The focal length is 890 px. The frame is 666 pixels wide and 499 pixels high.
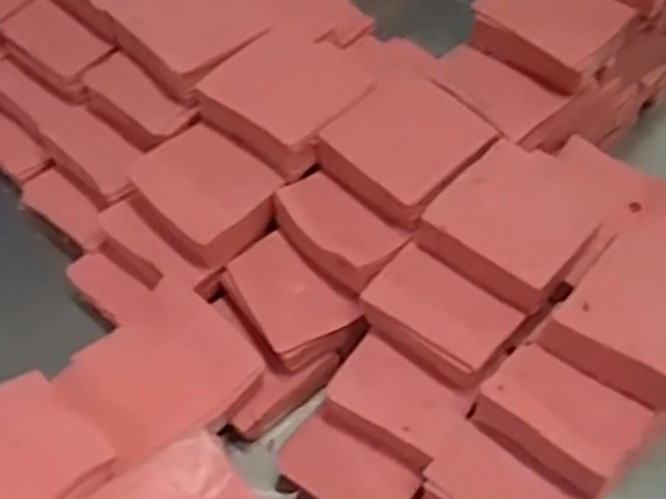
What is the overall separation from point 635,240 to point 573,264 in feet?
0.14

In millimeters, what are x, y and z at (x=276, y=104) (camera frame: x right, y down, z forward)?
(-38, -100, 631)

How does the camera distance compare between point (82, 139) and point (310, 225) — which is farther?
point (82, 139)

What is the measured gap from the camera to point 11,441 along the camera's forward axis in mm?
527

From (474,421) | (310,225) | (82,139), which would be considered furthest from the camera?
(82,139)

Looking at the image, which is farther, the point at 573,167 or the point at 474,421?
the point at 573,167

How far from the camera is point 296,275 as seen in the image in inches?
24.32

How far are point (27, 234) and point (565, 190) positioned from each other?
1.372ft

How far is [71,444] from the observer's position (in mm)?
523

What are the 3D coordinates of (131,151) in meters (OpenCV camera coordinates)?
(-0.149, -0.071, 0.676)

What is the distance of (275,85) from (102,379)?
0.785ft

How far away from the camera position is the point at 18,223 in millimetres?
729

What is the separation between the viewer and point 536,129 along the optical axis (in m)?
0.63

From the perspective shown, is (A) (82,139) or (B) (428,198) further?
(A) (82,139)

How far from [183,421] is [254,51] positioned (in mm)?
282

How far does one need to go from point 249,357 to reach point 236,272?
0.237ft

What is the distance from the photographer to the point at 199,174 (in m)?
0.63

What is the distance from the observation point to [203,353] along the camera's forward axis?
1.901ft

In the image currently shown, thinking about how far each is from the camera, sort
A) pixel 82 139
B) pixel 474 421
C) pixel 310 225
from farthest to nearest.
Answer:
1. pixel 82 139
2. pixel 310 225
3. pixel 474 421

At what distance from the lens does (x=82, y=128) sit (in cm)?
69.9

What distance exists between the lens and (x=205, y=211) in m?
0.61

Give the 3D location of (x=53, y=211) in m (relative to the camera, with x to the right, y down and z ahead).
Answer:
(-0.216, -0.028, 0.704)

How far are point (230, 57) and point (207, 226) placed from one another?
0.14 m
